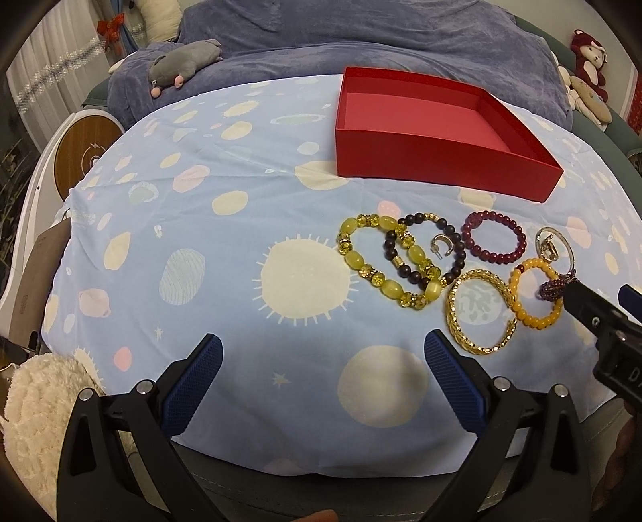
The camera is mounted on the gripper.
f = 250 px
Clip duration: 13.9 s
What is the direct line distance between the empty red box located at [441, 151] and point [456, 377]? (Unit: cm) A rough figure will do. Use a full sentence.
Between the empty red box located at [441, 151] and point [456, 377], the distance is 18 cm.
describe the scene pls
Black gripper jaws reach toward a cloth-covered round surface holding several beaded and metal bracelets and an open box, with a draped sofa and soft toys behind.
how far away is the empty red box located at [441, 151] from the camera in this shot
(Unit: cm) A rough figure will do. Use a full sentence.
The scene depth at the empty red box located at [441, 151] is 17 cm.
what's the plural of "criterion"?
criteria
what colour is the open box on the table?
The open box is red.
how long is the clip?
13.9 s
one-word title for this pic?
Bracelets
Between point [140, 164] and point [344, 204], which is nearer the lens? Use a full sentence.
Of point [344, 204] and point [140, 164], the lower depth value goes to point [344, 204].
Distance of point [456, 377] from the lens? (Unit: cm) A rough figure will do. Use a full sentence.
Measured from the camera, point [456, 377] is 8 cm away.
